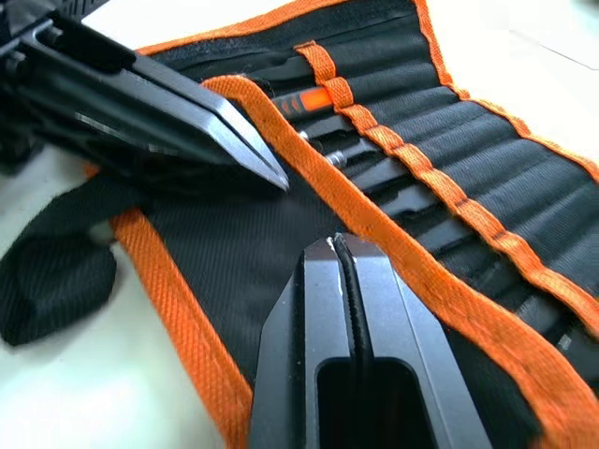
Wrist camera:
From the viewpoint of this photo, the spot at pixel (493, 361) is 8.3cm away.
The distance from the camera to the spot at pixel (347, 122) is 13.4cm.
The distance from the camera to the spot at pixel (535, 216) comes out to 11.1cm.
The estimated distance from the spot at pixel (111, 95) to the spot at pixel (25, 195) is 4.7cm.
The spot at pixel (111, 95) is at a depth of 9.6cm.
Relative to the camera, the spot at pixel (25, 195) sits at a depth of 11.3cm.
